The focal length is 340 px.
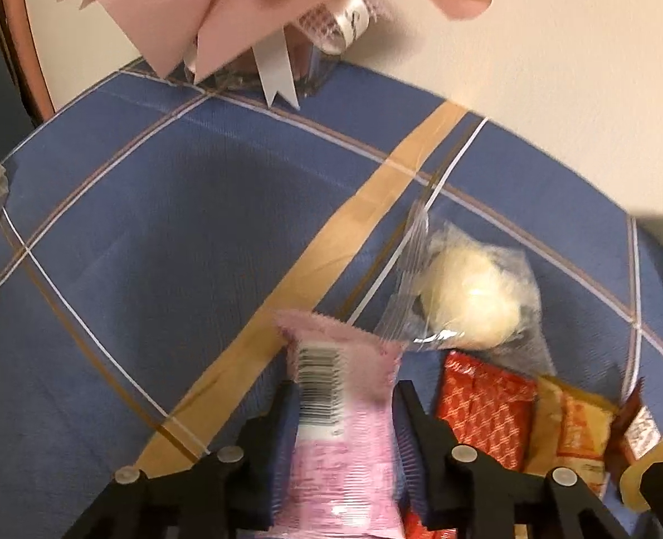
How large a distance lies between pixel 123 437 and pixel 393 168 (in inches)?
9.67

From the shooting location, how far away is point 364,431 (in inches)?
4.63

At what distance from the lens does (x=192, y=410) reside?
0.481ft

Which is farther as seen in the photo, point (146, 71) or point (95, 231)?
point (146, 71)

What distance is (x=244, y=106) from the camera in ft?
0.928

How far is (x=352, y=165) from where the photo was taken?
0.243 meters

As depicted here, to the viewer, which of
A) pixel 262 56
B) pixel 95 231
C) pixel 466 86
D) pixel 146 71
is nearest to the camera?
pixel 95 231

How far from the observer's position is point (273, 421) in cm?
9.0

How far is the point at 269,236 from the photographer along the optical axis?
20.4 cm

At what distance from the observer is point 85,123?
0.275m

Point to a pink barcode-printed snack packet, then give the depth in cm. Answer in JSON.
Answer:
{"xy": [344, 448], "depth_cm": 11.3}

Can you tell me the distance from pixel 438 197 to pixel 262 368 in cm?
16.4

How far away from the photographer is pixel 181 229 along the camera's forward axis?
0.668 ft

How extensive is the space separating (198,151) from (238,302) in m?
0.141

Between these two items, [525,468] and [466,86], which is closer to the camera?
[525,468]

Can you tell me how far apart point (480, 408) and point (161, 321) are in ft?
0.574

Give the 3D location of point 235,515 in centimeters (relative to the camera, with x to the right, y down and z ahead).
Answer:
(-2.1, 5.2, 5.8)

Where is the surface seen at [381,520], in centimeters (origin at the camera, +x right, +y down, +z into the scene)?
(1.8, 9.1, 10.0)
